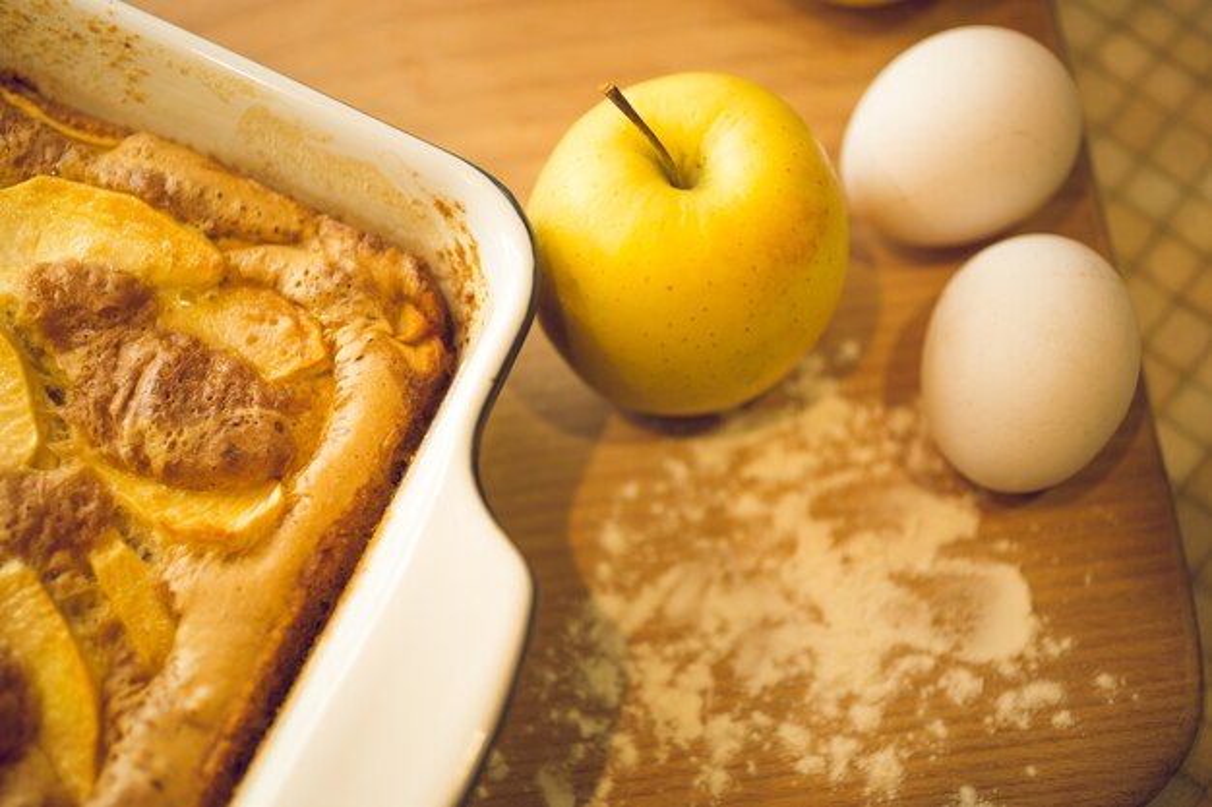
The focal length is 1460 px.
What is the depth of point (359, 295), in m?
0.303
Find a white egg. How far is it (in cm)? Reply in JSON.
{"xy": [1029, 362], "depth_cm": 30.9}
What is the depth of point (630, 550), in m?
0.337
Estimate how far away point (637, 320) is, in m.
0.304
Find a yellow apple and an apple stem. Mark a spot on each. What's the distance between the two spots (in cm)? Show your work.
Yellow apple: at (690, 244), depth ≈ 29.7 cm
Apple stem: at (645, 130), depth ≈ 30.0 cm
Gap across the image ≈ 2.5 cm
Depth gap = 30.0 − 29.7 = 0.3 cm
Total distance = √(gap across the image² + depth gap²) = √(2.5² + 0.3²) = 2.5 cm
